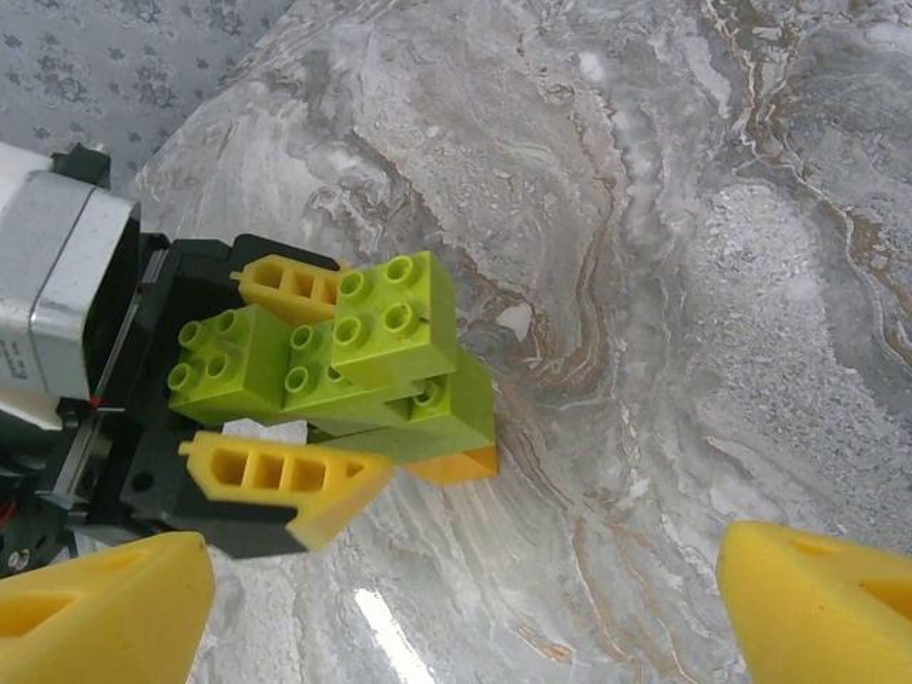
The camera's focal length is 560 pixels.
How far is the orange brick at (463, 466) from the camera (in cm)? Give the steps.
True span ≈ 3.5 cm
Opposite edges: (422, 477), (497, 459)
Apparent span = √((497 - 422)² + (477 - 459)²) = 77 px
Depth = focal length × true span / apparent span = 560 × 3.5 / 77 = 25.5 cm
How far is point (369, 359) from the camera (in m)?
0.155
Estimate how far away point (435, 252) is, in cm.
33.9
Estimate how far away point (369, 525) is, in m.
0.276
